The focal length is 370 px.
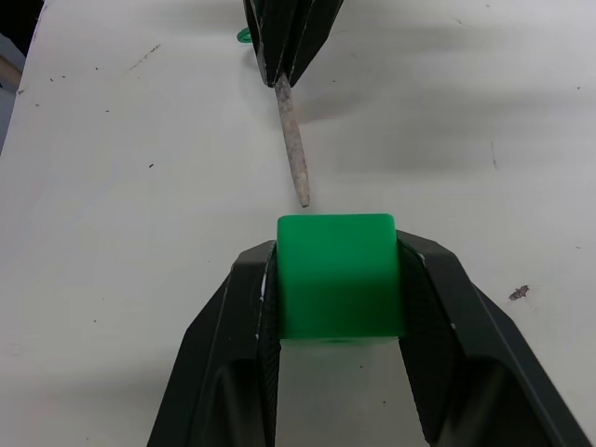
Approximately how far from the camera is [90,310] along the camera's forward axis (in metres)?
0.10

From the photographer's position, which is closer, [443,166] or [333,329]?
[333,329]

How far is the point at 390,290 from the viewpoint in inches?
3.10

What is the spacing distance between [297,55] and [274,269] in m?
0.06

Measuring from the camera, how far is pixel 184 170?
12.3 cm

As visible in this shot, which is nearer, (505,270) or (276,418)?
(276,418)

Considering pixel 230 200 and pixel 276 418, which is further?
pixel 230 200

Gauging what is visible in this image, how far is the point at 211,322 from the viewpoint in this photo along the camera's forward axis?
0.07 m

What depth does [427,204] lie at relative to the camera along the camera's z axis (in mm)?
122

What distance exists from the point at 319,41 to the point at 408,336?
8.3 cm

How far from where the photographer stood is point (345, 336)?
7.6cm

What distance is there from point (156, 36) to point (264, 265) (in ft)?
0.40

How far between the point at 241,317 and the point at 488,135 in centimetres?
11.7

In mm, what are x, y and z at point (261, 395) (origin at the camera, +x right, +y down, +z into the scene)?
(-6, 30, 63)

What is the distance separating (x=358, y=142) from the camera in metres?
0.13

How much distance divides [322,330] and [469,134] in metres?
0.10

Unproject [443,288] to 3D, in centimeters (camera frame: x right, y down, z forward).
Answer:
(2.7, 1.2, 6.6)

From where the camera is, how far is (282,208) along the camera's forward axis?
0.12 meters

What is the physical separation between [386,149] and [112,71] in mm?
110

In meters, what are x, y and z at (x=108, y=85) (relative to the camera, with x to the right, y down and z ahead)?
(-0.073, -0.052, 0.139)

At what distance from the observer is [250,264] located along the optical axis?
7.5 cm
